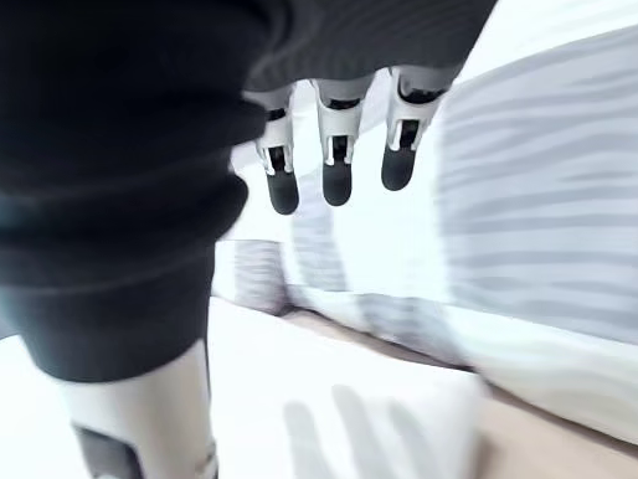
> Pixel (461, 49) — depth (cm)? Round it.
Around 9 cm.
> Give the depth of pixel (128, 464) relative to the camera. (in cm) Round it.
Looks like 7 cm.
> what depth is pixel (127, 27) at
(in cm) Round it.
Close to 4 cm.
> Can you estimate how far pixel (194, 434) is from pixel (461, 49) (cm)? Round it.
approx 10 cm
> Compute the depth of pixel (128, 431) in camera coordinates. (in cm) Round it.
Somewhere near 6 cm.
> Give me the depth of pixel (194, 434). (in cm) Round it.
It's 7 cm away.
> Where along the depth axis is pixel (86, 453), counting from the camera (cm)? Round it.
Roughly 7 cm.
